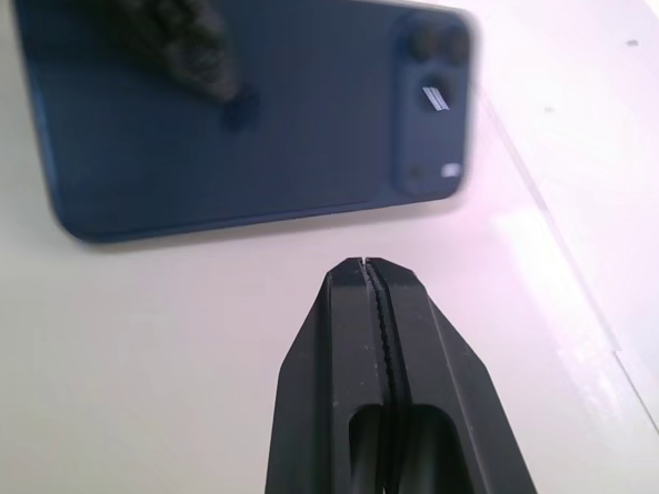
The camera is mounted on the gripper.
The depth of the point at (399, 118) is 19.0 centimeters.
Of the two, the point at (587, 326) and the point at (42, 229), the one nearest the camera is the point at (42, 229).
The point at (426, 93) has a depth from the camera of 19.5 centimeters.
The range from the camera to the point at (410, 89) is 19.0 centimeters.
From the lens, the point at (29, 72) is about 12.7 centimeters away.
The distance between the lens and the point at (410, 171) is 19.8 centimeters.
